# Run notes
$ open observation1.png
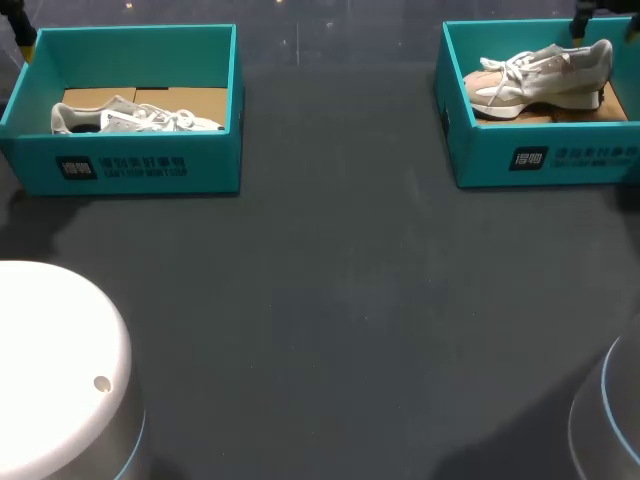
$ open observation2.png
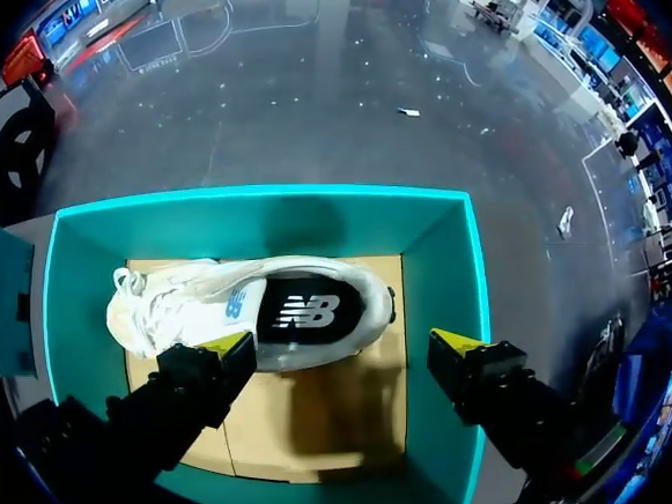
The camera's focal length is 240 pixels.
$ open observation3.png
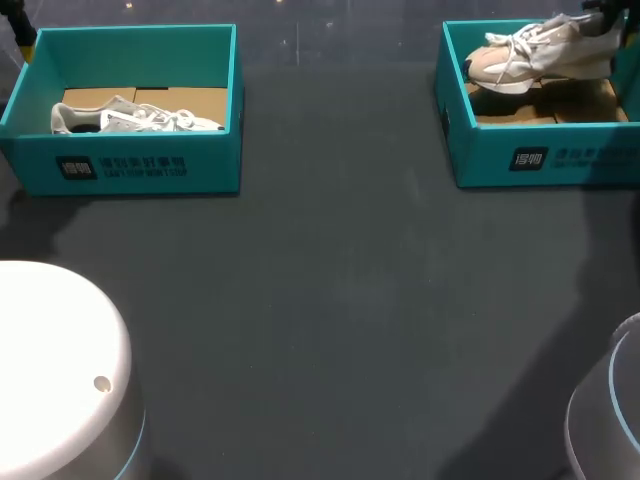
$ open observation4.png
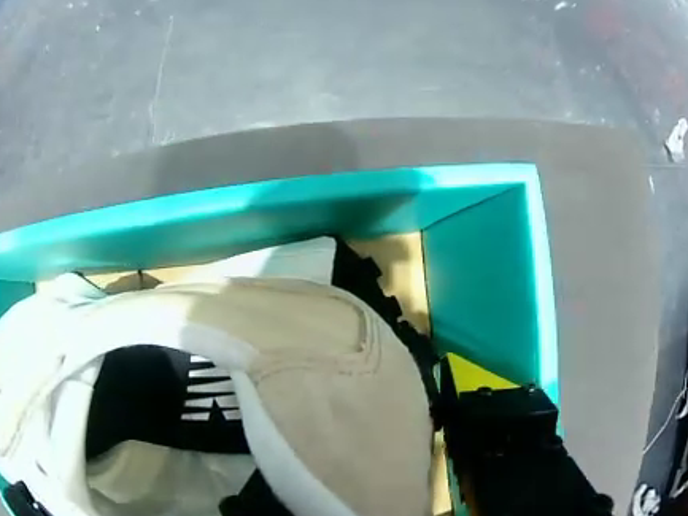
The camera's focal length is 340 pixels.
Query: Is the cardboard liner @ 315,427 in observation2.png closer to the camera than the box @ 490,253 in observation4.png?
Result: no
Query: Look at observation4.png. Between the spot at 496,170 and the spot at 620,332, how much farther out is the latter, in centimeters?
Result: 15.1 cm
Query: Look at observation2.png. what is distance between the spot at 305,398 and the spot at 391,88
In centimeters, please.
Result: 48.5 cm
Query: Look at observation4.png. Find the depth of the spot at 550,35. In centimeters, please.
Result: 108.1 cm
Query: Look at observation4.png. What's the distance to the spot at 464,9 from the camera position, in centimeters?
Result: 106.3 cm
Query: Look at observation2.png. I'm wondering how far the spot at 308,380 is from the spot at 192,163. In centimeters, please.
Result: 31.6 cm
